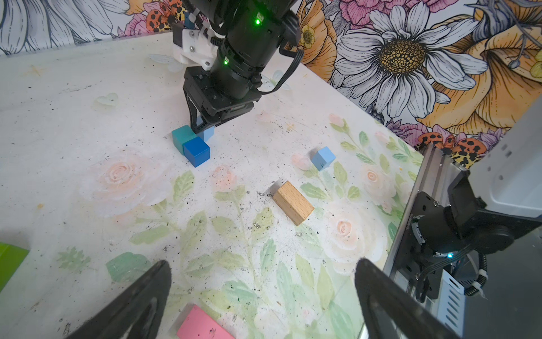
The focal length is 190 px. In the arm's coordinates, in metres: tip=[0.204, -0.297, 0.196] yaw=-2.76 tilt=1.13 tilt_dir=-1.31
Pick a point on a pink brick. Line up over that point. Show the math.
Pink brick: at (202, 324)
Going straight down, the gripper lands at: (227, 301)
Error right in the picture ≈ -0.026 m
Error up in the picture ≈ -0.020 m
Picture right, in the arm's axes = (cos(yaw), sin(yaw)) = (cos(-2.76), sin(-2.76)) = (-0.928, -0.372)
Picture up, in the arm's axes = (-sin(yaw), cos(yaw)) = (0.372, -0.928)
Move = error right × picture right + error up × picture up = -0.026 × (-0.928, -0.372) + (-0.020) × (0.372, -0.928) = (0.017, 0.028) m
New position = tip + move = (0.204, -0.297) + (0.017, 0.028) = (0.221, -0.269) m
Length of the move = √(0.017² + 0.028²) = 0.033 m
Already lined up (within 0.02 m)? 0.033 ≥ 0.02, so no
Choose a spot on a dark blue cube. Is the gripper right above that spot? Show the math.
Dark blue cube: at (197, 151)
Going straight down, the gripper lands at: (227, 301)
Error right in the picture ≈ -0.071 m
Error up in the picture ≈ 0.184 m
Picture right, in the arm's axes = (cos(yaw), sin(yaw)) = (cos(-2.76), sin(-2.76)) = (-0.928, -0.372)
Picture up, in the arm's axes = (-sin(yaw), cos(yaw)) = (0.372, -0.928)
Move = error right × picture right + error up × picture up = -0.071 × (-0.928, -0.372) + 0.184 × (0.372, -0.928) = (0.134, -0.144) m
New position = tip + move = (0.204, -0.297) + (0.134, -0.144) = (0.338, -0.441) m
Length of the move = √(0.134² + (-0.144)²) = 0.197 m
Lined up (within 0.02 m)? 0.197 ≥ 0.02, so no
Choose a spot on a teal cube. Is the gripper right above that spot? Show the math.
Teal cube: at (183, 136)
Going straight down, the gripper lands at: (227, 301)
Error right in the picture ≈ -0.097 m
Error up in the picture ≈ 0.207 m
Picture right, in the arm's axes = (cos(yaw), sin(yaw)) = (cos(-2.76), sin(-2.76)) = (-0.928, -0.372)
Picture up, in the arm's axes = (-sin(yaw), cos(yaw)) = (0.372, -0.928)
Move = error right × picture right + error up × picture up = -0.097 × (-0.928, -0.372) + 0.207 × (0.372, -0.928) = (0.167, -0.156) m
New position = tip + move = (0.204, -0.297) + (0.167, -0.156) = (0.371, -0.453) m
Length of the move = √(0.167² + (-0.156)²) = 0.229 m
Lined up (within 0.02 m)? 0.229 ≥ 0.02, so no
